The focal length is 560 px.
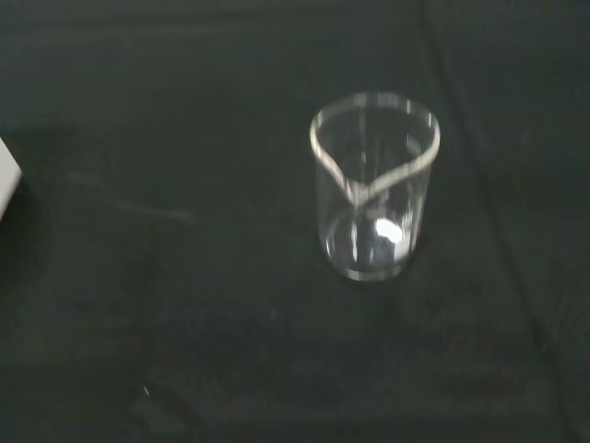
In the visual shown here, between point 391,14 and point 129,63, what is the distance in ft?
0.808

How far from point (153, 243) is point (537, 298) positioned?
9.76 inches

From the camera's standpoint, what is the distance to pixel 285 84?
0.482 metres

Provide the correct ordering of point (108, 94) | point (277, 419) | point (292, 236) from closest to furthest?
point (277, 419) < point (292, 236) < point (108, 94)

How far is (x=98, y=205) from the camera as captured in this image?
0.409 m

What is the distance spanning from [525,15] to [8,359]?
0.500 meters

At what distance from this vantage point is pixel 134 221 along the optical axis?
398 millimetres

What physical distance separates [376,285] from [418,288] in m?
0.026

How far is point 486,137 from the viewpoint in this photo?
1.399ft

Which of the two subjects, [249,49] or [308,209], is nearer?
[308,209]

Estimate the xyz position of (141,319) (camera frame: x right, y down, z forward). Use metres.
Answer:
(-0.096, 0.060, 0.348)

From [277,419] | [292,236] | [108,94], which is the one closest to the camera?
[277,419]

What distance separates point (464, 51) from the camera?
49.3 centimetres

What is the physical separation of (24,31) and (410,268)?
1.456ft

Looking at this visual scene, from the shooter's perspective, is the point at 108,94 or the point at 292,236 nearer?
the point at 292,236

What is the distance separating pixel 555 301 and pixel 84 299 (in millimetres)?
289

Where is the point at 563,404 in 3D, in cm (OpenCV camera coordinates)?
(14.1, 9.7, 30.1)

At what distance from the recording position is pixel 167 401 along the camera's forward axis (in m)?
0.317

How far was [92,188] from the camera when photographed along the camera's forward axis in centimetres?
42.0

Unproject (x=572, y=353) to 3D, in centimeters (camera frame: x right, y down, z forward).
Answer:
(15.4, 7.4, 31.8)

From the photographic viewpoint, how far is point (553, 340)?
323 millimetres

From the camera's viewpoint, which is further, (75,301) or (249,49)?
(249,49)

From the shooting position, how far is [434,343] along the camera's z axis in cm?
32.8
